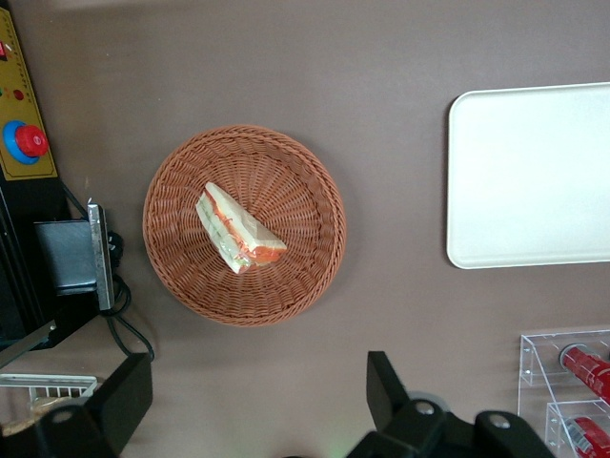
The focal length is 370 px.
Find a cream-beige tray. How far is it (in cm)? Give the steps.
Pixel: (534, 171)
Edges: (528, 88), (528, 265)
Apparent size = 265 − 88 = 177 px
Actual size ≈ 26.6 cm
Distance = focal length × actual size ÷ apparent size = 370 × 26.6 ÷ 177 = 55.6 cm
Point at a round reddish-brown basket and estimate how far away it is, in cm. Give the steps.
Pixel: (305, 191)
Edges: (142, 225), (345, 225)
Apparent size = 345 − 142 = 203 px
Actual size ≈ 29.0 cm
Distance = focal length × actual size ÷ apparent size = 370 × 29.0 ÷ 203 = 52.9 cm
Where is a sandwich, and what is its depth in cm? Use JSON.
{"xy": [236, 229], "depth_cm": 47.6}
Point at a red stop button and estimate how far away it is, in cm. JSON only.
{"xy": [26, 142], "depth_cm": 48.8}
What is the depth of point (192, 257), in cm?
58.1
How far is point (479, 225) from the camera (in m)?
0.57
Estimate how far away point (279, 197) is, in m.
0.55
